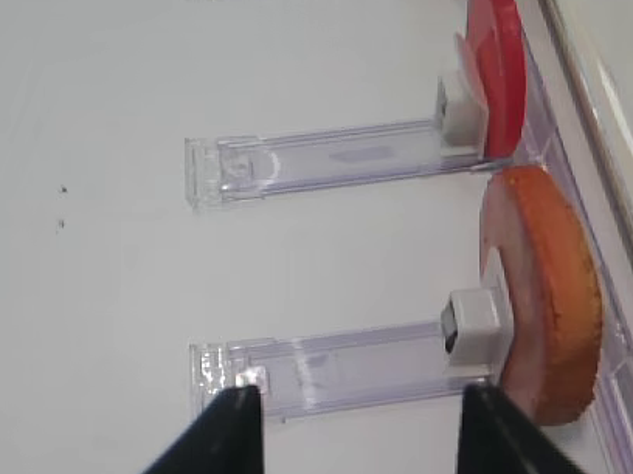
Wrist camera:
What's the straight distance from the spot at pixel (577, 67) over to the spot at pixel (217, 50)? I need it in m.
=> Roughly 0.204 meters.
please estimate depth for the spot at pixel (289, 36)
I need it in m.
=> Roughly 0.451 meters.
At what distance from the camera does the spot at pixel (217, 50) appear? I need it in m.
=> Roughly 0.450 meters.
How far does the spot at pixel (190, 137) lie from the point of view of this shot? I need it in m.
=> Roughly 0.419 meters.
